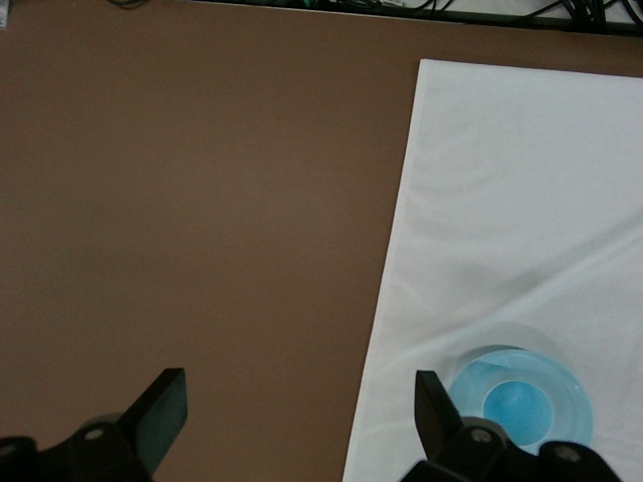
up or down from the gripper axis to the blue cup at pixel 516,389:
Down
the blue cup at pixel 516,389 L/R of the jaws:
Right
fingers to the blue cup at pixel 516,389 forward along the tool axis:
32 cm
